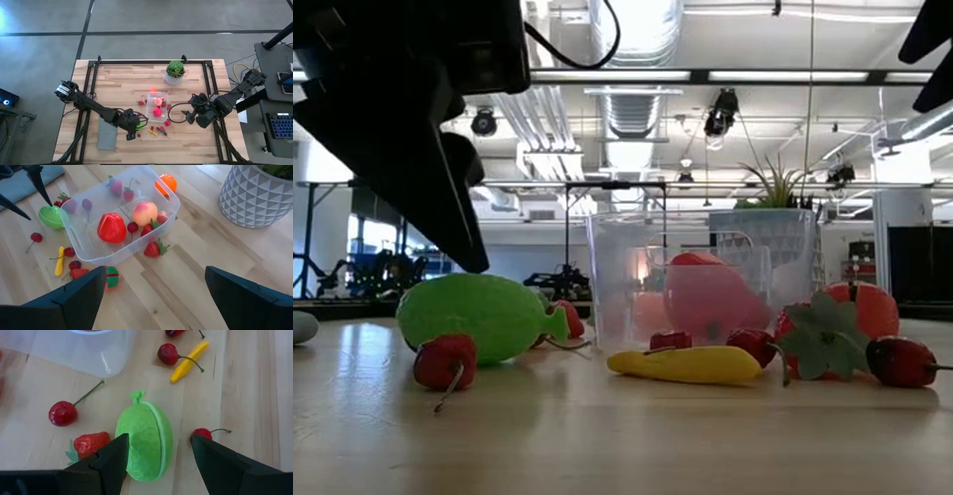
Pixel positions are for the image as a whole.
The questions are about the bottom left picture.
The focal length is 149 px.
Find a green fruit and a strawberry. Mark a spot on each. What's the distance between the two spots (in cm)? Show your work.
Green fruit: at (146, 442), depth: about 11.6 cm
Strawberry: at (89, 444), depth: about 12.4 cm
Difference across the image: about 4.8 cm
Depth difference = 12.4 - 11.6 = 0.8 cm
Total distance = sqrt(difference across the image^2 + depth difference^2) = sqrt(4.8^2 + 0.8^2) = 4.9 cm
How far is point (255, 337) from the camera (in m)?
0.199
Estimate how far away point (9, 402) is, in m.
0.147
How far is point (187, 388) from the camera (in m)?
0.174
